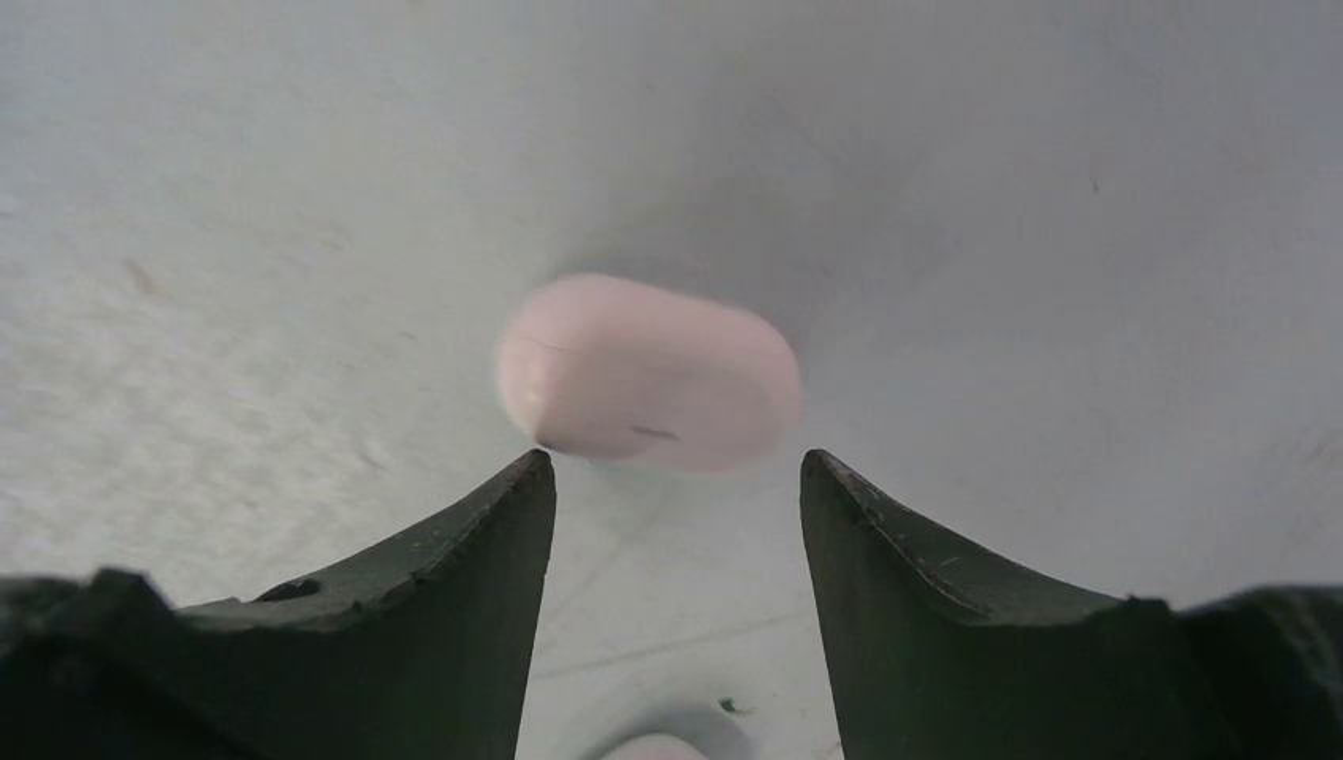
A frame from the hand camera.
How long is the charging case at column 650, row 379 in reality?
73 mm.

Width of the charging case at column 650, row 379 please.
40 mm.

